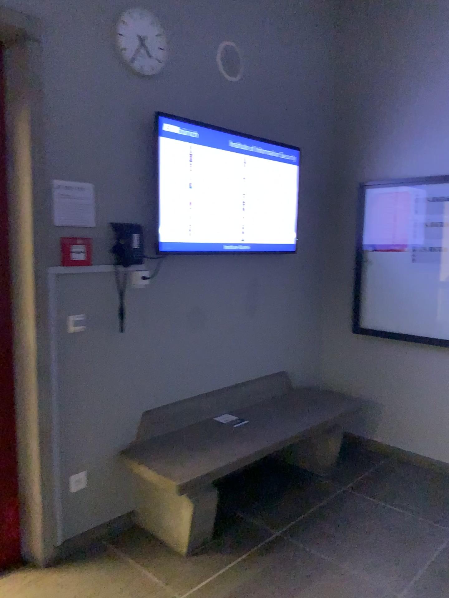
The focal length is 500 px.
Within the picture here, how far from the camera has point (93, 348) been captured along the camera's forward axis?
2.49 m

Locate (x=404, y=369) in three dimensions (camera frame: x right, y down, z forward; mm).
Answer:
(1282, 544, 3520)

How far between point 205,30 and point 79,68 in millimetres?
916

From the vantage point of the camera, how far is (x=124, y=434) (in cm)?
267

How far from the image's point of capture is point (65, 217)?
7.57ft

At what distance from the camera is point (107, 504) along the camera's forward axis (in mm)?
2633

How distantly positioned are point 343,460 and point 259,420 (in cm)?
88

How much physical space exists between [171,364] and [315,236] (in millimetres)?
1630

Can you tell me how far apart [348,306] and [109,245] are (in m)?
2.07

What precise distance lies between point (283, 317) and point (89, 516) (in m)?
1.84

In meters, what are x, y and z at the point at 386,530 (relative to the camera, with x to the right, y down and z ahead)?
(0.87, 1.28, 2.67)

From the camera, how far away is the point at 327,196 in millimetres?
3863

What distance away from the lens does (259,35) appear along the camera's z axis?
126 inches

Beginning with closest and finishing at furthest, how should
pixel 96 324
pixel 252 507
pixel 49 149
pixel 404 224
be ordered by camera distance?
pixel 49 149
pixel 96 324
pixel 252 507
pixel 404 224

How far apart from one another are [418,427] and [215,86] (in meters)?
2.64

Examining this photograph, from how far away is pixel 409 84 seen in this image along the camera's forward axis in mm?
3377

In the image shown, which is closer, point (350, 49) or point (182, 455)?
point (182, 455)

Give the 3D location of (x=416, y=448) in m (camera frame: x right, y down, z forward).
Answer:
(1.35, 1.10, 3.49)

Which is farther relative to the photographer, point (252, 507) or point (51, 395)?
point (252, 507)

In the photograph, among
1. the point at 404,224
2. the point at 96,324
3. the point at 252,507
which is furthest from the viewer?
the point at 404,224

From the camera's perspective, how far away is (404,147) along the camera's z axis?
135 inches

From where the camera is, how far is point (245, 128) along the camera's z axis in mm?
3170

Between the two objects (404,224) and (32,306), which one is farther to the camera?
(404,224)
